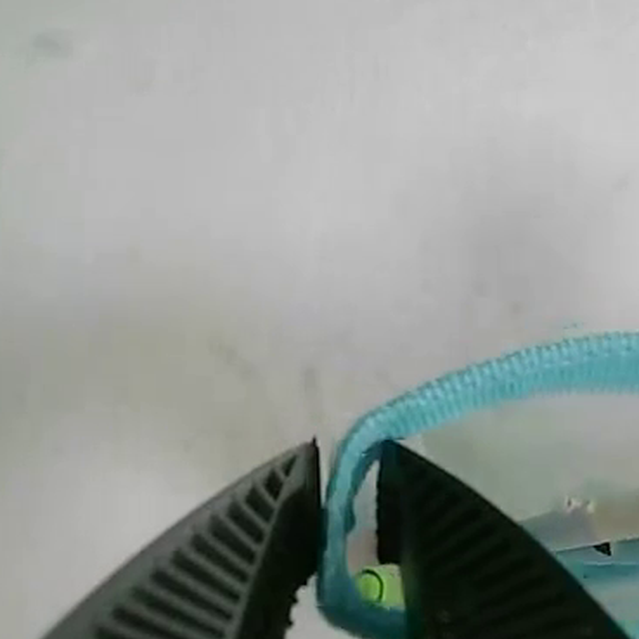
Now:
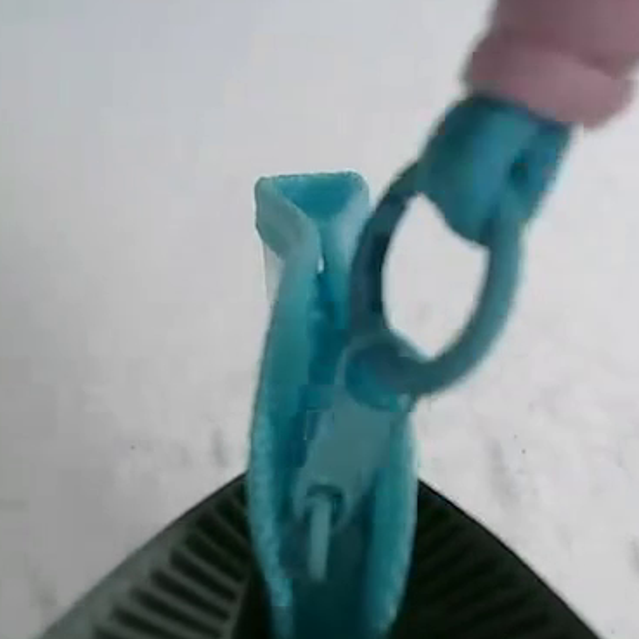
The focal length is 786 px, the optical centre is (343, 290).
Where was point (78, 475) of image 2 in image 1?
[408, 371]
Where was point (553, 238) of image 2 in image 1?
out of view
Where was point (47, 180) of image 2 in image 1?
[458, 81]
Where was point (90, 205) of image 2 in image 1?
[491, 119]
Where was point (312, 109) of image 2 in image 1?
out of view
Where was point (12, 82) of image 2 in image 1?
out of view
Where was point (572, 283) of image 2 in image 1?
out of view
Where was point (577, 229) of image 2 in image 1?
out of view
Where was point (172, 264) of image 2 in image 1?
[551, 203]
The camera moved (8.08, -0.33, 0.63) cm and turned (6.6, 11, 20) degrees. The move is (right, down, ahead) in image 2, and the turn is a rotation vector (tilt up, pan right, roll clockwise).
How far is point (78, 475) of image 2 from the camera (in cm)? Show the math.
In image 1: (408, 371)
Lens distortion: small
With the camera's turn undone = (408, 371) rotated by (-6.6, -11, -20) degrees = (300, 461)
Disparity in x = 300 − 78 = 222 px
Pixels from centre = 300 − 343 = -43 px
Depth = (focal length × move right − pixels from centre × move ahead) ÷ disparity = (786 × 8.08 − (-43) × 0.63) ÷ 222 = (6350.88 − (-27.09)) ÷ 222 = 6377.97 ÷ 222 = 28.7 cm
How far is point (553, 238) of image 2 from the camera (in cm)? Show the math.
In image 1: out of view, so can't triangulate
Depth ≈ 34.2 cm
